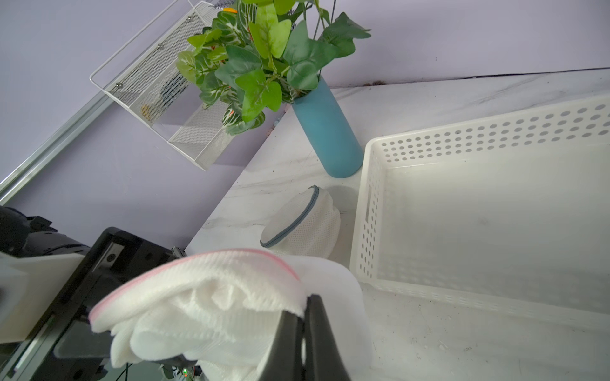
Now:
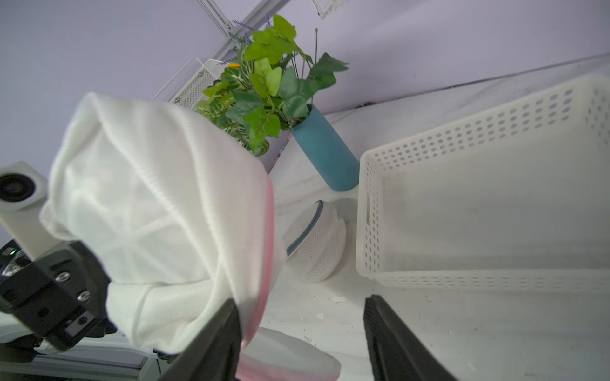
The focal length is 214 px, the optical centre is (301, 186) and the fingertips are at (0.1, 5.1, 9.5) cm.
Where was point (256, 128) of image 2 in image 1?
[252, 96]
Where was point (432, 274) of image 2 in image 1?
[432, 289]
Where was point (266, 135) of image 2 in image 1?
[263, 107]
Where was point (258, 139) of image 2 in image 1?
[253, 111]
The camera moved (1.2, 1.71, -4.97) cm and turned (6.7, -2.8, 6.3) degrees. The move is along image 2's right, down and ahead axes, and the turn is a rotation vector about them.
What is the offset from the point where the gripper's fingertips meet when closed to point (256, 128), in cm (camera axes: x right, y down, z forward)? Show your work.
In image 1: (252, 96)
Lens distortion: small
With the camera's turn undone = (252, 96) rotated by (-6.7, 2.8, -6.3) degrees = (257, 130)
Parallax in y = 130 - 128 = 2 px, too small to triangulate
Depth: about 31.8 cm
Right of the camera: about -6.6 cm
Down from the camera: about -8.0 cm
Offset = (right, down, depth) - fingertips = (-6.6, -8.0, 31.8) - (0.1, 5.1, 9.5) = (-6.7, -13.1, 22.3) cm
Between the fingers? no
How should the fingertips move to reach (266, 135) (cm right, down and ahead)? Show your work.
In image 1: (263, 107)
Lens distortion: small
With the camera's turn undone = (263, 107) rotated by (-6.7, 2.8, -6.3) degrees = (268, 139)
Parallax in y = 139 - 135 = 4 px, too small to triangulate
Depth: about 31.8 cm
Right of the camera: about -5.2 cm
Down from the camera: about -7.0 cm
Offset = (right, down, depth) - fingertips = (-5.2, -7.0, 31.8) - (0.1, 5.1, 9.5) = (-5.3, -12.1, 22.3) cm
Between the fingers? no
